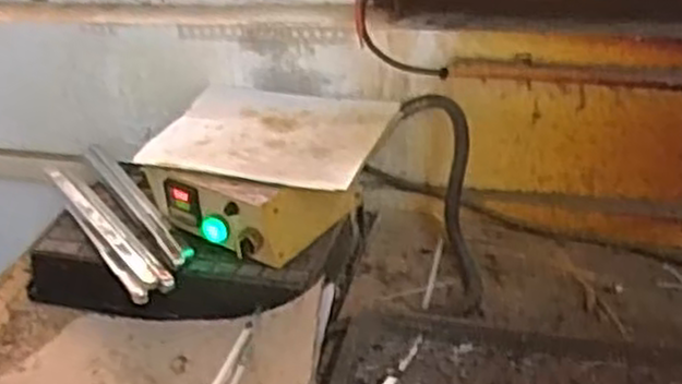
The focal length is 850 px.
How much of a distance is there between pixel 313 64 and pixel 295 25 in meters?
0.05

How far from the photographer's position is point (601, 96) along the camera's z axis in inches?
38.22

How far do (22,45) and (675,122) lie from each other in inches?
33.92

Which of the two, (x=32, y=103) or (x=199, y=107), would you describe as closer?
(x=199, y=107)

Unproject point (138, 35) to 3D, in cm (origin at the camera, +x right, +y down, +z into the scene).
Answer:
(-26.8, -20.7, 110.4)

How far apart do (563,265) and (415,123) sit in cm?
24.4

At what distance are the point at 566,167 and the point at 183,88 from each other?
1.625 ft

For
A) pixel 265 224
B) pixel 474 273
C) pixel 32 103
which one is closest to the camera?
pixel 265 224

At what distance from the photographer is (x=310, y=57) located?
3.445 ft

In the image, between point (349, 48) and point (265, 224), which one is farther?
point (349, 48)

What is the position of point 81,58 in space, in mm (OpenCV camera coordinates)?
(-361, -186, 1156)

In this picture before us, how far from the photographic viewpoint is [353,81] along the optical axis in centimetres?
104.4

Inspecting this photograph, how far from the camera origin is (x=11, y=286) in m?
1.02

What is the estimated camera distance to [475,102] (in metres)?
1.02

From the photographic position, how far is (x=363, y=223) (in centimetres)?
106.5

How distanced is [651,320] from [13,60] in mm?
908

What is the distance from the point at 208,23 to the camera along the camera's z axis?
3.518ft

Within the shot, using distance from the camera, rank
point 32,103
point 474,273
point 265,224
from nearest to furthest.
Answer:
1. point 265,224
2. point 474,273
3. point 32,103

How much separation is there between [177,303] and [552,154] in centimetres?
47.0

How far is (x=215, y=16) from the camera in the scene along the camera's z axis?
108.2 centimetres

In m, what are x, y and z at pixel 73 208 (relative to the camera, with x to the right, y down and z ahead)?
(-0.323, 0.021, 1.011)

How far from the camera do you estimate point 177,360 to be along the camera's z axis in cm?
89.9

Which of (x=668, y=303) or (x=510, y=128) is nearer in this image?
(x=668, y=303)
